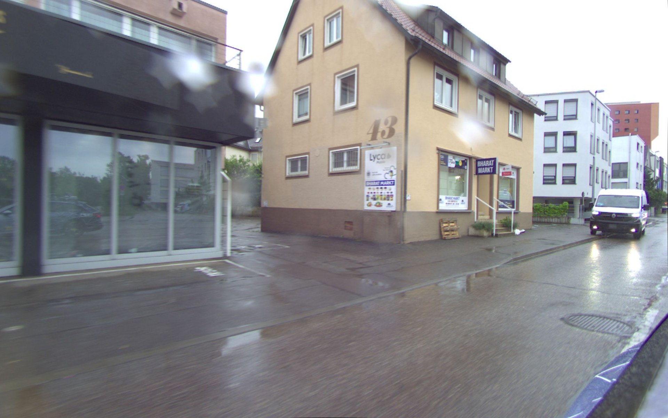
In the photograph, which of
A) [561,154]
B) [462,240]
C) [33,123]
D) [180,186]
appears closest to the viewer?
[33,123]

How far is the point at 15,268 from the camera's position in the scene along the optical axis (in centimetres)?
639

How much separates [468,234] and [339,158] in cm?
653

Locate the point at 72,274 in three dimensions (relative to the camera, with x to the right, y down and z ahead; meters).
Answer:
(-4.98, 1.30, 6.68)

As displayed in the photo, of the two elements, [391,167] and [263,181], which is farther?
[263,181]

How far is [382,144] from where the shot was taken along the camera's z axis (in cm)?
1221

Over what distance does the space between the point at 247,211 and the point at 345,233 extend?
74.8ft

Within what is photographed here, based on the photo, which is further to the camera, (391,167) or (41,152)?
(391,167)

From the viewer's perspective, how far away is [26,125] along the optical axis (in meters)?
6.32

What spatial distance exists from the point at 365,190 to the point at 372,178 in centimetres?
55

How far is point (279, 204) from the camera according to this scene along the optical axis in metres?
17.9

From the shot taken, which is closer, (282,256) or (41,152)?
(41,152)

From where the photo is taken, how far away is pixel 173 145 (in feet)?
27.0

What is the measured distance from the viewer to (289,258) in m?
9.16

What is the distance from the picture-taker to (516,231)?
635 inches

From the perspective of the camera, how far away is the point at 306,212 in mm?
16208

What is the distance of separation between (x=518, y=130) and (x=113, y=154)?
1971 centimetres

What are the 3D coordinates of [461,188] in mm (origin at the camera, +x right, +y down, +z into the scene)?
(6051, -740, 15790)

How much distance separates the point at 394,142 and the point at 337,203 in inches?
143

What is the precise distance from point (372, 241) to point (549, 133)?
2766cm

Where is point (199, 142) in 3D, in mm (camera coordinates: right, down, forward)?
(-3251, -1506, 8657)

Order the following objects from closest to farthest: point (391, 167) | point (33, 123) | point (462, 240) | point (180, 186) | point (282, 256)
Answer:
point (33, 123)
point (180, 186)
point (282, 256)
point (391, 167)
point (462, 240)

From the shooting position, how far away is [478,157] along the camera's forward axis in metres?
15.6
